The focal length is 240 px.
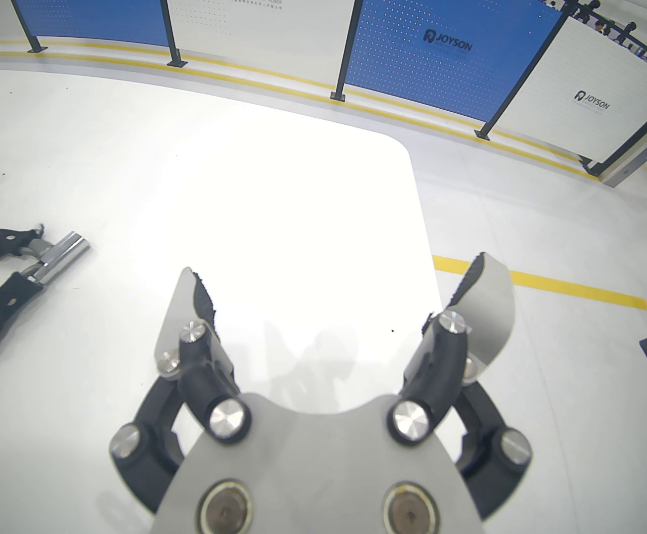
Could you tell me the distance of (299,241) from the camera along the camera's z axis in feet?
0.874

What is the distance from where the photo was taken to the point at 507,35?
5.281ft

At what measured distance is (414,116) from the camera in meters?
2.175

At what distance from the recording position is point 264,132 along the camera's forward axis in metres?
0.363

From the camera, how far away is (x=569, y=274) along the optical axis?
1421mm

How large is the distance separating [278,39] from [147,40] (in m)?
1.138

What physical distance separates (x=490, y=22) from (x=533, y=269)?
1775 millimetres

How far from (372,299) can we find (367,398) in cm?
9.0

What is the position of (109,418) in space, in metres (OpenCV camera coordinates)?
(-0.149, 0.111, 0.155)

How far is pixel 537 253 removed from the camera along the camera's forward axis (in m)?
1.476

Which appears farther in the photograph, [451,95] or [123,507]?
[451,95]

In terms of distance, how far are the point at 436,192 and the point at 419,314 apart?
5.314 ft

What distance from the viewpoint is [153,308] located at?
201 mm

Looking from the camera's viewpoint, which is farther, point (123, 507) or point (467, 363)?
point (123, 507)

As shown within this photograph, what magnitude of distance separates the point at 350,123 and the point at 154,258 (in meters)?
2.060

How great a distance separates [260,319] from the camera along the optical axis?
21.4cm

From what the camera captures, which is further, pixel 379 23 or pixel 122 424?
pixel 379 23

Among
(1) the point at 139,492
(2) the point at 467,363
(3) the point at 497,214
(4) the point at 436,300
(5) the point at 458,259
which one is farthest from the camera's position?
(3) the point at 497,214

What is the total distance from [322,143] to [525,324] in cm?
139.4

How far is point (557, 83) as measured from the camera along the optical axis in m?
1.748

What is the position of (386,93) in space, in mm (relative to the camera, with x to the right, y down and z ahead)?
(573, -1482, 2135)

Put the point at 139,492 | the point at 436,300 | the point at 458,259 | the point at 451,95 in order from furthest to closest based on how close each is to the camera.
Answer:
the point at 451,95 > the point at 458,259 > the point at 436,300 > the point at 139,492

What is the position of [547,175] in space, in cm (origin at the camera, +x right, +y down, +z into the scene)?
(199.1, -73.4, 204.8)
